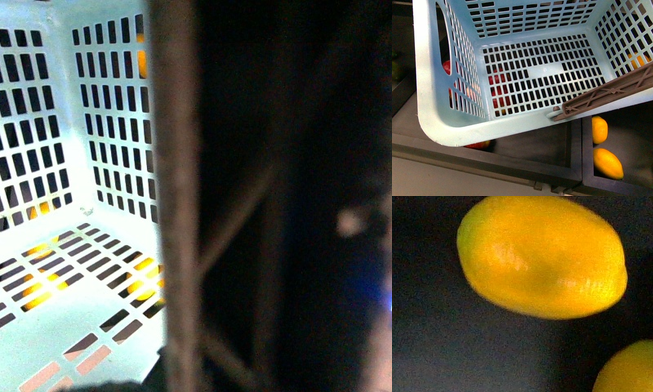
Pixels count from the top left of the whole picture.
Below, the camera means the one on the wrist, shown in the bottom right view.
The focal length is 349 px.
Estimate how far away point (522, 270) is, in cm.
14.1
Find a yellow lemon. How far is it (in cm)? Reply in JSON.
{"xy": [542, 253], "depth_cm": 14.0}
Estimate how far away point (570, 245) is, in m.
0.141
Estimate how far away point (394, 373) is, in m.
0.159
